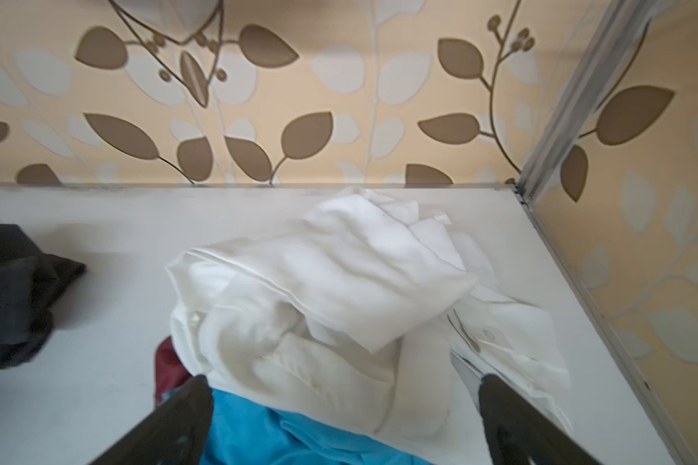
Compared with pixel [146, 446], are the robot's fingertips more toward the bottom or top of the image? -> Top
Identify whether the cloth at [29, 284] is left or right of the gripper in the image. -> Left
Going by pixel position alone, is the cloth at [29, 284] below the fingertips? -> No
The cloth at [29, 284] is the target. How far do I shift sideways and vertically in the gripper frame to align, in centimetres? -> 32.6 cm left, 8.4 cm down
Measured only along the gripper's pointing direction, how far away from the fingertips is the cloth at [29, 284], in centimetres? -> 17.5 cm
